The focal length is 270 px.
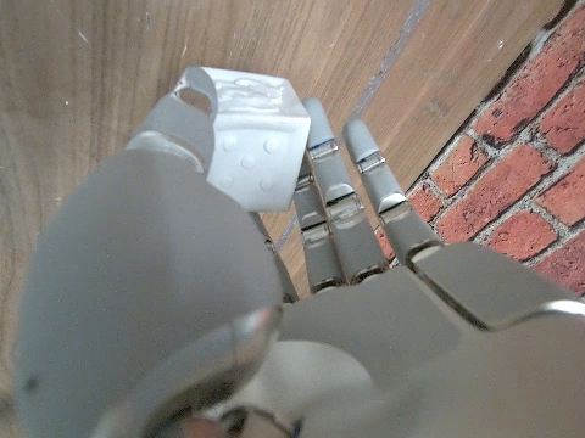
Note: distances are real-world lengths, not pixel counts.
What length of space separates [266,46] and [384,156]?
252 millimetres

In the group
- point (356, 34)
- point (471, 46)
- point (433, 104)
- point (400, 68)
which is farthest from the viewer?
point (433, 104)

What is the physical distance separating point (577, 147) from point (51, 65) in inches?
22.24

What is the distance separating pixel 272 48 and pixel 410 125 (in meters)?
0.251

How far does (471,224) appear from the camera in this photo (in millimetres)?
459

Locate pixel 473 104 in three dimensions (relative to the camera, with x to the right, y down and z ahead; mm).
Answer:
(291, -170, 436)

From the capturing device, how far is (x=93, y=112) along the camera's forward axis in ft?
0.576

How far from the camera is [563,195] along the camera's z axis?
378 mm

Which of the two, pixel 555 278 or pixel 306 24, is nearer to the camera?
pixel 306 24

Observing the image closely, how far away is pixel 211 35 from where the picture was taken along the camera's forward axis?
0.595ft

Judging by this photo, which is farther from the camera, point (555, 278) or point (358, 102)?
point (555, 278)

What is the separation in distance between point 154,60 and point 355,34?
0.539ft

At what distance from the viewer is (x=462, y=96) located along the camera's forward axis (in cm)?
40.4

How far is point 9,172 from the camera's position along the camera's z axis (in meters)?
0.174

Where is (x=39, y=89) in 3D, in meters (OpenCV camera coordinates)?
(-0.141, -0.066, 0.155)

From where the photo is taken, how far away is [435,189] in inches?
19.61

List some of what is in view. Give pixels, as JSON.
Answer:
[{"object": "cube", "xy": [260, 145]}]

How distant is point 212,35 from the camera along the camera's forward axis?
182 millimetres
